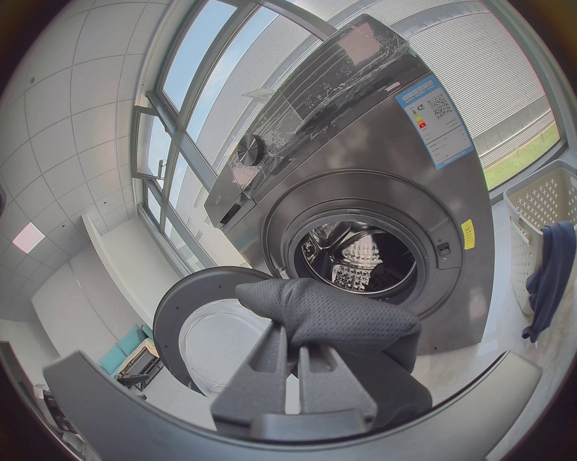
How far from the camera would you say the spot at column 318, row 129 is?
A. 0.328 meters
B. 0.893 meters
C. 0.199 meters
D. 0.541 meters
C. 0.199 meters
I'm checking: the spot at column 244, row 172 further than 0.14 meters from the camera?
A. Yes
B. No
A. Yes
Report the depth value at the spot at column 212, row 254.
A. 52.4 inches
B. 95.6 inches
B. 95.6 inches
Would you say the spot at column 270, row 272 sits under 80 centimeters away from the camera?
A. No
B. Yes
B. Yes
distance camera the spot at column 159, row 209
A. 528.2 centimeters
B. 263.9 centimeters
B. 263.9 centimeters
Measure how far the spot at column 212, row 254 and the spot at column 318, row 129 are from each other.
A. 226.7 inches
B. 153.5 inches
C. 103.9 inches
C. 103.9 inches
